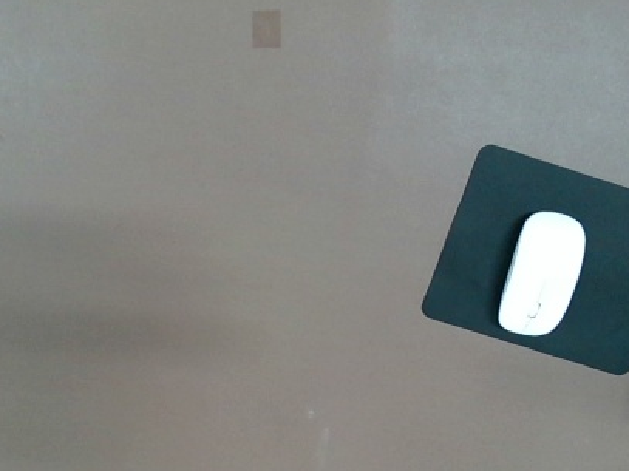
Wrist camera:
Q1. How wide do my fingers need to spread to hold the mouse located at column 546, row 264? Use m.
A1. I'd put it at 0.060 m.

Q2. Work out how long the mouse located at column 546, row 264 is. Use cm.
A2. 11.1 cm or so.

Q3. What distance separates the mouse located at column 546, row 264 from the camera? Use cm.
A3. Roughly 51.4 cm.

